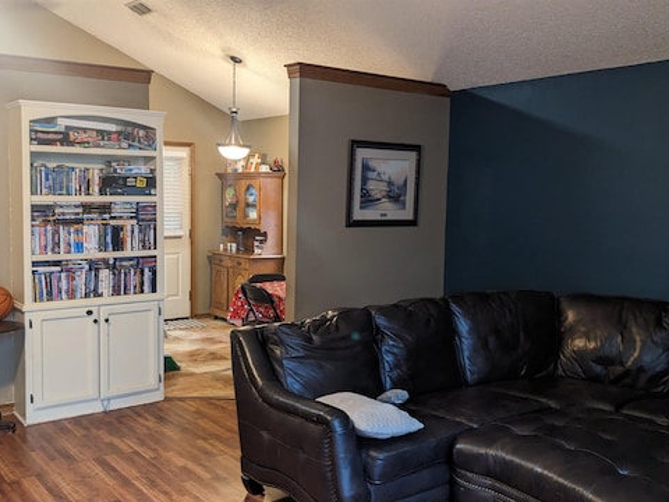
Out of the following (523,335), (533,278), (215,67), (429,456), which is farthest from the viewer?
(215,67)

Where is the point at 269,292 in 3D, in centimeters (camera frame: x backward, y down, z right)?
(-622, 36, -57)

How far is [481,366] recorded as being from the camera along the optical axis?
423 cm

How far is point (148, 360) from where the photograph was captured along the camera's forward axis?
5.15 meters

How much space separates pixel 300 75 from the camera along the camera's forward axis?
4.82 meters

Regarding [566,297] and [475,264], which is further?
[475,264]

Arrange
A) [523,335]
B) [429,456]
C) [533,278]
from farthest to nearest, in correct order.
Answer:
[533,278] > [523,335] > [429,456]

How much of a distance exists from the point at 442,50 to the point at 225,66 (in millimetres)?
2716

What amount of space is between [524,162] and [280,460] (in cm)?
299

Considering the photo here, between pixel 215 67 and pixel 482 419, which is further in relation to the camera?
pixel 215 67

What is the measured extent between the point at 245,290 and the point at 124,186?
150cm

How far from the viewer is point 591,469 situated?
9.41ft

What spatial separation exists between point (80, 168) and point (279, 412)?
258 centimetres

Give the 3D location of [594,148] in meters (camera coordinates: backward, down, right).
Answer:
(-4.81, -0.68, 1.72)

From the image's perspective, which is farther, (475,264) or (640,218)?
(475,264)

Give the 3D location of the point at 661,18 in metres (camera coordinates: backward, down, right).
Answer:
(-3.96, -1.26, 1.77)

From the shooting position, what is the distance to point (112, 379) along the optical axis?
4.96m

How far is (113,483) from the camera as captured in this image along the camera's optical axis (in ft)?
12.3

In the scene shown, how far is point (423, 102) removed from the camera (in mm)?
5566

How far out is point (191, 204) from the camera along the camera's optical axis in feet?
28.0

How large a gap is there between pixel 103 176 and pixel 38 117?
1.94ft

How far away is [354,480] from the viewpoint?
9.96ft

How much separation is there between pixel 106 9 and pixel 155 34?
0.49m
